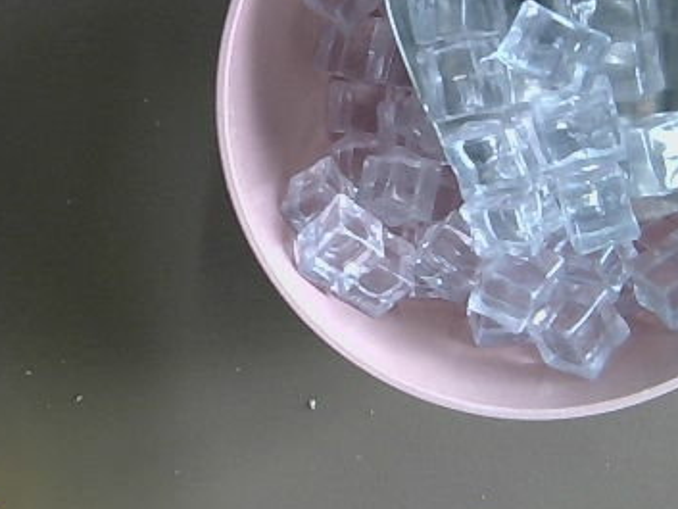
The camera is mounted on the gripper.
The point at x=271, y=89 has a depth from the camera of 315 millimeters.
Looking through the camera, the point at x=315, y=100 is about 347 millimeters away.
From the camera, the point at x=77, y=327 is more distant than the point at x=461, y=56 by 87 millimeters.
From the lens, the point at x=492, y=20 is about 280 millimeters away.
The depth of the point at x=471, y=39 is 281 millimeters.
